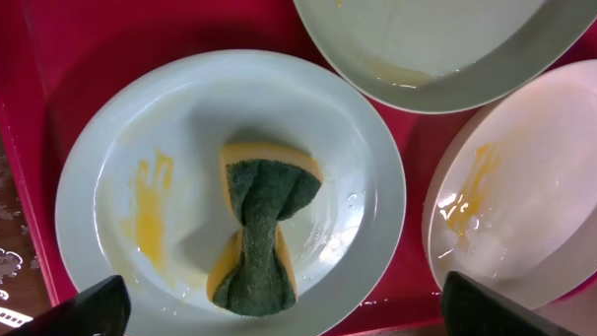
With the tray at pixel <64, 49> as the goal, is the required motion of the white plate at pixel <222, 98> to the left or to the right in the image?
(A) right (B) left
(B)
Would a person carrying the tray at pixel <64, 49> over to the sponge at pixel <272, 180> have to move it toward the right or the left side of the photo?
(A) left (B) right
(B)
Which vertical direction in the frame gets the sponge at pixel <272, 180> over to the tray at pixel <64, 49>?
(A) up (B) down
(A)
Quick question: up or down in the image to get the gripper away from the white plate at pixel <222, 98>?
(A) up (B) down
(B)
